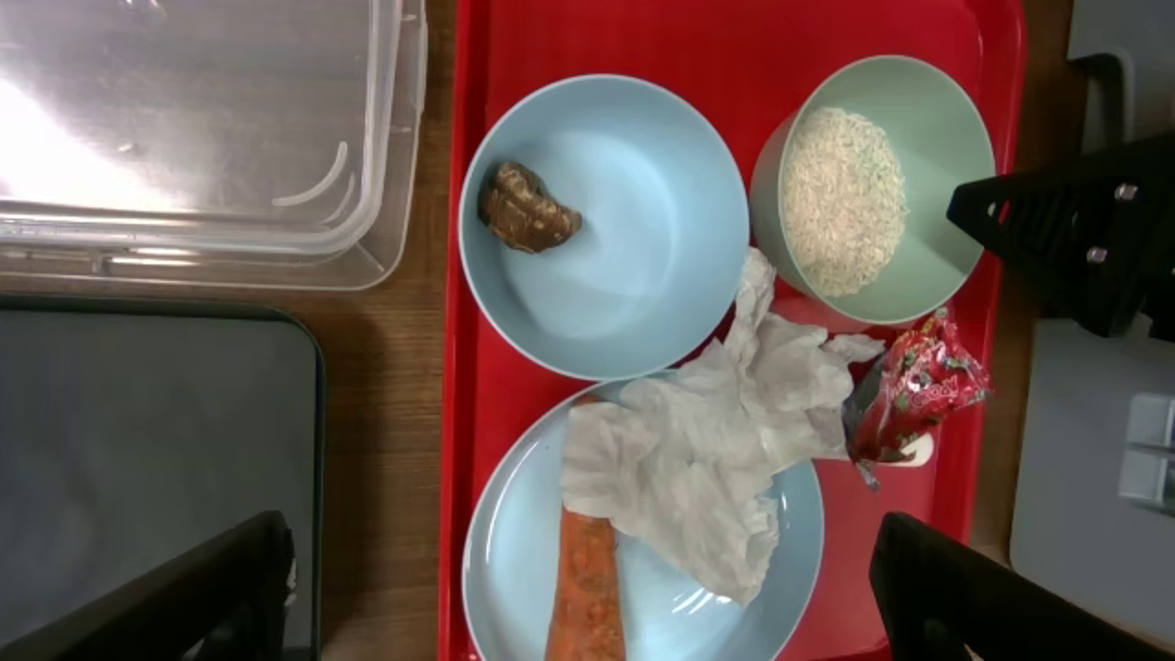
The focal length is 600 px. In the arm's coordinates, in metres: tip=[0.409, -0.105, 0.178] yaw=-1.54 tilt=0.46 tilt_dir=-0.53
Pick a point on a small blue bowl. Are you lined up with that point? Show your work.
Small blue bowl: at (610, 303)
Where the gripper would land: (483, 375)
Offset right in the picture ≈ 0.059 m
Offset up in the picture ≈ 0.033 m
Picture right, in the arm's axes = (cos(yaw), sin(yaw)) = (cos(-1.54), sin(-1.54)) = (0.031, -1.000)
Picture up, in the arm's axes = (-sin(yaw), cos(yaw)) = (1.000, 0.031)
Move = offset right · picture right + offset up · picture up = 0.059 · (0.031, -1.000) + 0.033 · (1.000, 0.031) = (0.035, -0.058) m
New position = tip + move = (0.409, -0.105) + (0.035, -0.058) = (0.444, -0.163) m
Distance to move = √(0.035² + (-0.058)²) = 0.068 m
Lined up (within 0.02 m)? 0.068 ≥ 0.02, so no
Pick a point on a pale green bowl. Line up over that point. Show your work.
Pale green bowl: at (887, 89)
Where the gripper would land: (483, 375)
Offset right in the picture ≈ 0.188 m
Offset up in the picture ≈ 0.138 m
Picture right, in the arm's axes = (cos(yaw), sin(yaw)) = (cos(-1.54), sin(-1.54)) = (0.031, -1.000)
Picture up, in the arm's axes = (-sin(yaw), cos(yaw)) = (1.000, 0.031)
Move = offset right · picture right + offset up · picture up = 0.188 · (0.031, -1.000) + 0.138 · (1.000, 0.031) = (0.144, -0.184) m
New position = tip + move = (0.409, -0.105) + (0.144, -0.184) = (0.553, -0.289) m
Distance to move = √(0.144² + (-0.184)²) = 0.234 m
Already lined up (within 0.02 m)? 0.234 ≥ 0.02, so no
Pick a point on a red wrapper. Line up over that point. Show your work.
Red wrapper: at (937, 382)
Where the gripper would land: (483, 375)
Offset right in the picture ≈ 0.252 m
Offset up in the picture ≈ -0.010 m
Picture right, in the arm's axes = (cos(yaw), sin(yaw)) = (cos(-1.54), sin(-1.54)) = (0.031, -1.000)
Picture up, in the arm's axes = (-sin(yaw), cos(yaw)) = (1.000, 0.031)
Move = offset right · picture right + offset up · picture up = 0.252 · (0.031, -1.000) + (-0.010) · (1.000, 0.031) = (-0.002, -0.252) m
New position = tip + move = (0.409, -0.105) + (-0.002, -0.252) = (0.407, -0.357) m
Distance to move = √((-0.002)² + (-0.252)²) = 0.252 m
Already lined up (within 0.02 m)? 0.252 ≥ 0.02, so no
